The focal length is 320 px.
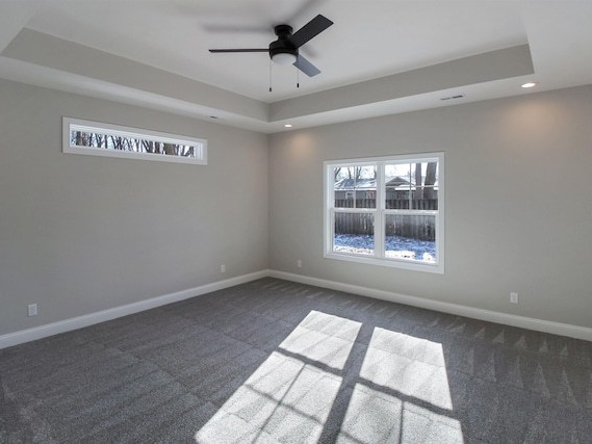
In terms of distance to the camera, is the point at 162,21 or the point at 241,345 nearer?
the point at 162,21

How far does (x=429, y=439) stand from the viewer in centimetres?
195

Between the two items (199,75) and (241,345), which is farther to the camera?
(199,75)

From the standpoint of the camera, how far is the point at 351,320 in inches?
153

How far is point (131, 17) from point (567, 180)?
4402 mm

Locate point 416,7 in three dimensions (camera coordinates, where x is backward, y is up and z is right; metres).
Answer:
(-2.40, 1.63, 0.92)

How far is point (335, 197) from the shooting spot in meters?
5.32

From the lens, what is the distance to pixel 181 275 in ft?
15.7

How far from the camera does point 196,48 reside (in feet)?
10.5

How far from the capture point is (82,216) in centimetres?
381

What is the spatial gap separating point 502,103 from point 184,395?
4348mm

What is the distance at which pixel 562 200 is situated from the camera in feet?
10.8

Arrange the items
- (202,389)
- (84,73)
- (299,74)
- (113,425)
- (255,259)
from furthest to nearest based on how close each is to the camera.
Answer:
(255,259) > (299,74) > (84,73) > (202,389) > (113,425)

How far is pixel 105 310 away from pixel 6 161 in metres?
1.90

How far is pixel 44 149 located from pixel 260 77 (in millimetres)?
2485

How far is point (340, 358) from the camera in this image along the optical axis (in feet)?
9.82

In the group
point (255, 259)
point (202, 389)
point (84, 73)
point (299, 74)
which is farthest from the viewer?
point (255, 259)

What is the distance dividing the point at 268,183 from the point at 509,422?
16.0 feet

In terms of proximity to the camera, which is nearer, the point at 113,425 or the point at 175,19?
the point at 113,425

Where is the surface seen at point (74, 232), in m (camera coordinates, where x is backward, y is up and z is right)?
(-3.76, -0.12, -2.51)

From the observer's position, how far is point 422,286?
4.29 meters

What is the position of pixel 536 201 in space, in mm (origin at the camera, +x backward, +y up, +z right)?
(-3437, 229, 2663)

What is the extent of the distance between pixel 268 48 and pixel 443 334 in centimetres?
341
